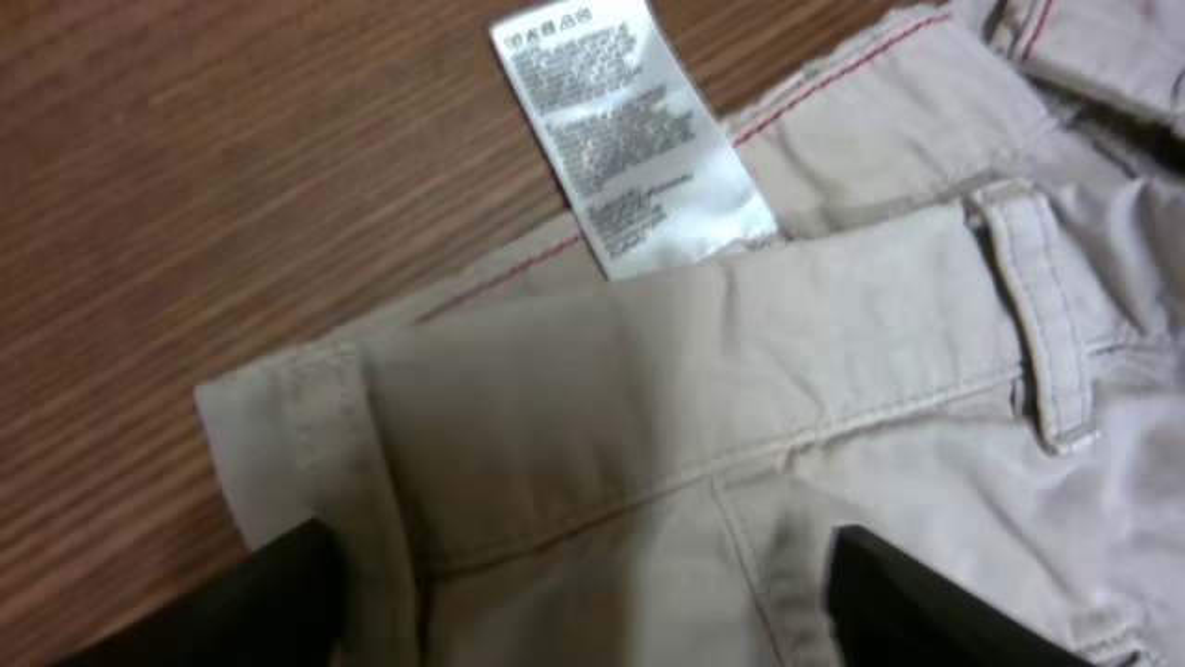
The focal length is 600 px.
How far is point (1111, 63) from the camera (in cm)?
13.7
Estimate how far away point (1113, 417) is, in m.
0.125
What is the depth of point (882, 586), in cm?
7.9
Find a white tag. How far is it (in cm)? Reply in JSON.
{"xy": [669, 204], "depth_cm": 13.0}
